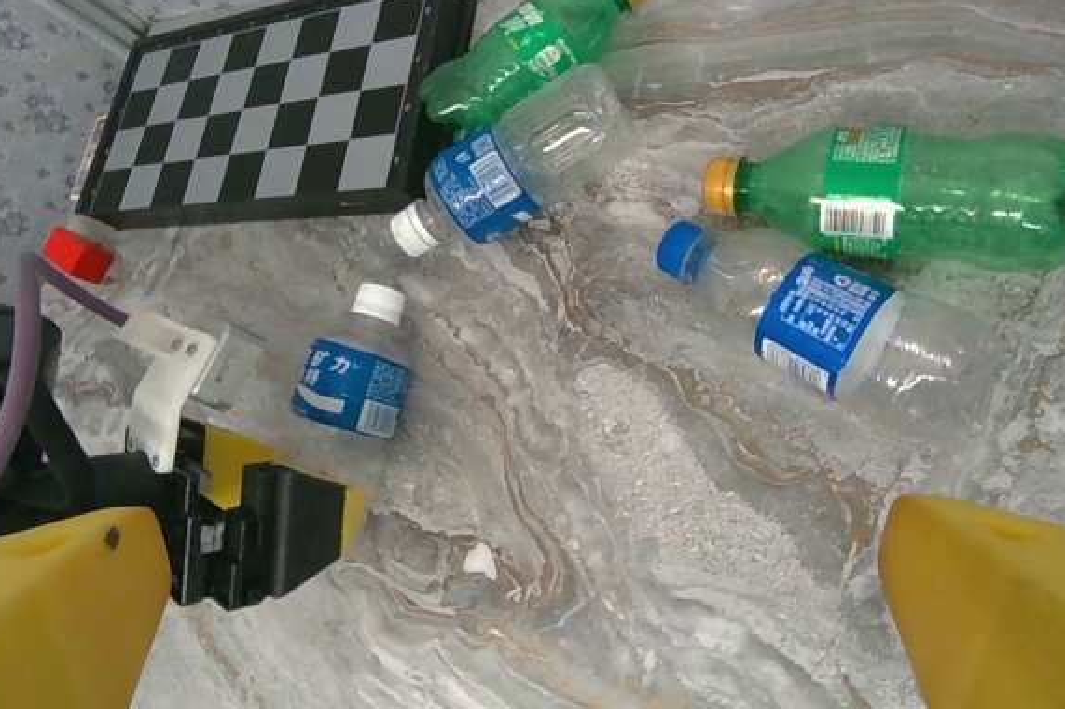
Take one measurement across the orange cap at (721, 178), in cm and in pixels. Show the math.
Physical size ≈ 2.9 cm
Opposite edges: (718, 212), (723, 157)
Size in pixels = √((723 − 718)² + (212 − 157)²) = 55 px
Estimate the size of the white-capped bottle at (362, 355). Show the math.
Physical size ≈ 9.3 cm
Opposite edges: (339, 427), (385, 287)
Size in pixels = √((385 − 339)² + (427 − 287)²) = 147 px
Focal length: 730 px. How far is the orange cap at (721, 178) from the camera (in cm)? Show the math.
Distance = focal length × physical size ÷ size in pixels = 730 × 2.9 ÷ 55 = 38.5 cm
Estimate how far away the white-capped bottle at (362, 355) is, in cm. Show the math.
Distance = focal length × physical size ÷ size in pixels = 730 × 9.3 ÷ 147 = 46.2 cm
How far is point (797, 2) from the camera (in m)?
0.44
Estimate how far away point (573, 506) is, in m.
0.40
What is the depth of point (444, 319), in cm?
47.5
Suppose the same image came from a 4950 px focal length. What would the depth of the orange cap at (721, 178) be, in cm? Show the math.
Distance = focal length × physical size ÷ size in pixels = 4950 × 2.9 ÷ 55 = 261.0 cm
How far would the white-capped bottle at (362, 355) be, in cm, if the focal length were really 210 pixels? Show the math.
Distance = focal length × physical size ÷ size in pixels = 210 × 9.3 ÷ 147 = 13.3 cm
